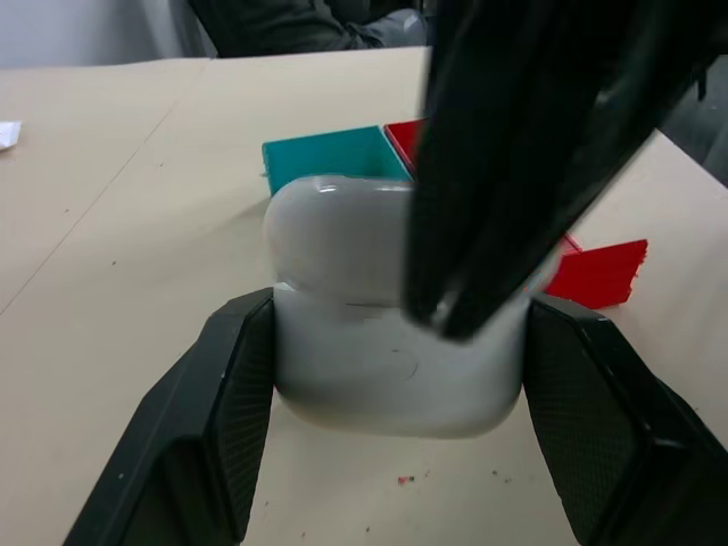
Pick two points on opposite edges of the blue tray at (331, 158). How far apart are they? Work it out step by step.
Real size ~ 8.3 cm
Endpoints: (265, 166), (396, 152)
Size in pixels = sqrt((396 - 265)**2 + (166 - 152)**2) = 132 px
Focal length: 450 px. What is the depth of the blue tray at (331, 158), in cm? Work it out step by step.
Distance = focal length * real size / size in pixels = 450 * 8.3 / 132 = 28.3 cm
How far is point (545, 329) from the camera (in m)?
0.08
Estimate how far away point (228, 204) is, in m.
0.30
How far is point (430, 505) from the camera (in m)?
0.13
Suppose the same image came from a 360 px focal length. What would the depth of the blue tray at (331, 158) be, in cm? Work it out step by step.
Distance = focal length * real size / size in pixels = 360 * 8.3 / 132 = 22.6 cm
